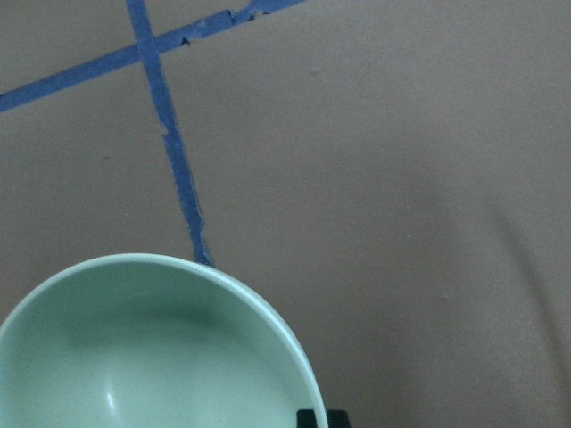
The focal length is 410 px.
Point [502, 373] appears at a camera distance of 190 mm.
When point [427, 160] and point [242, 304] are compared by distance to the camera, the closer is point [242, 304].
The camera is separated from point [69, 81] by 222 mm.
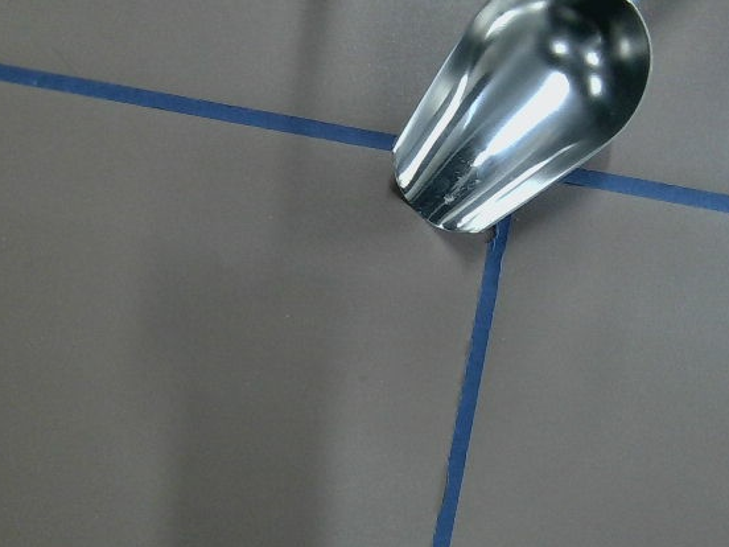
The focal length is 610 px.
Point [564, 431] appears at a camera distance of 355 mm.
The camera is separated from point [561, 464] by 354 mm.
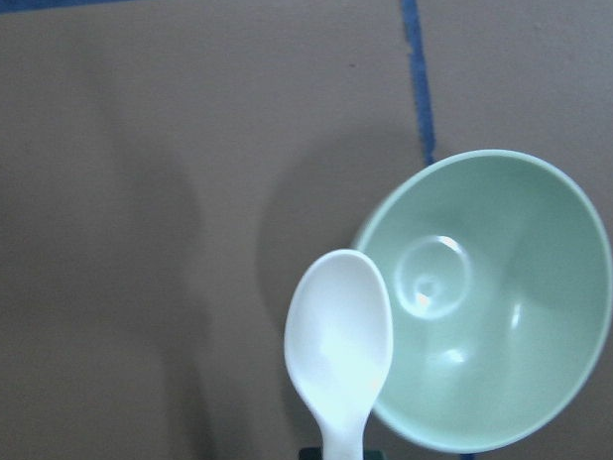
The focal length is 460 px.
Point [264, 310] appears at a camera distance of 239 mm.
The camera is separated from point [249, 257] by 236 mm.
